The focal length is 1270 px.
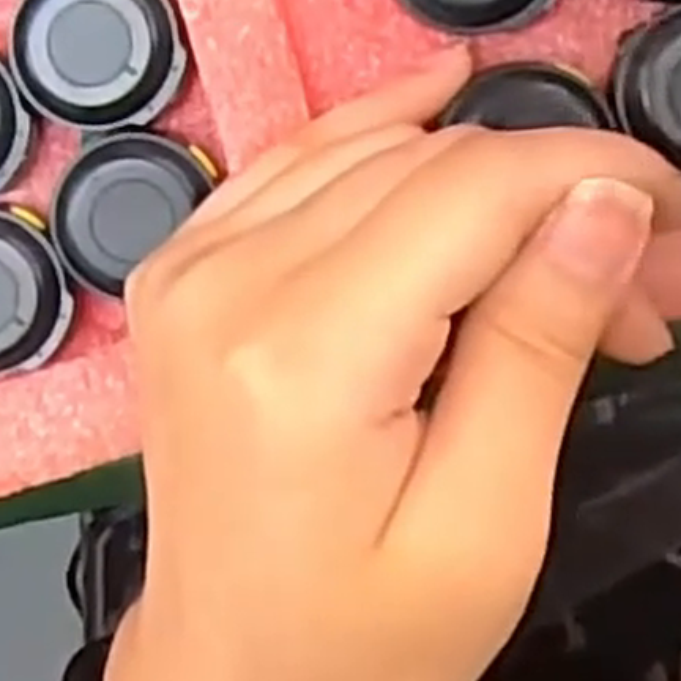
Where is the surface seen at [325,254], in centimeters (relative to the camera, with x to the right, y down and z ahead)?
(-0.2, -1.1, 16.7)

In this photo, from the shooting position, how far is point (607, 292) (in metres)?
0.174

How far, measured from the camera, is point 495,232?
6.59 inches

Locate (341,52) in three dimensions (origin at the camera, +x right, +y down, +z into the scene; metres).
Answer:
(0.000, -0.050, 0.217)

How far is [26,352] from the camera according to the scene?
22.0cm

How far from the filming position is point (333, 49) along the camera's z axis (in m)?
0.217

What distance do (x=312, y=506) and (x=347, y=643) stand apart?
2.5 cm

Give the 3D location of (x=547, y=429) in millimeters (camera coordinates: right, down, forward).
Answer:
(27, 11, 174)

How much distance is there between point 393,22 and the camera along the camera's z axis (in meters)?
0.217

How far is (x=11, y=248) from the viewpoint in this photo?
215 mm

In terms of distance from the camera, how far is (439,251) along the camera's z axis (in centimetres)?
16.4

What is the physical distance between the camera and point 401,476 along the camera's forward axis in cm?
16.8

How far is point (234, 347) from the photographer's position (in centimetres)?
16.3
